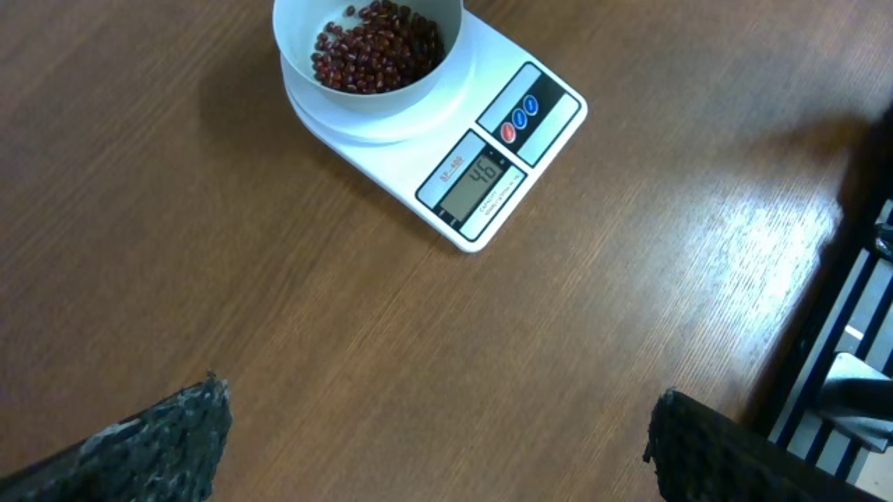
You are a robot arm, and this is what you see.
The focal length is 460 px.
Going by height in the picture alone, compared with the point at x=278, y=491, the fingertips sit higher.
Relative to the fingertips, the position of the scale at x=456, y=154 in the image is higher.
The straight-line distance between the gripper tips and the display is 24.4 centimeters.
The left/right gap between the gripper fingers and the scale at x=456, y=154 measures 0.7 centimeters to the right.
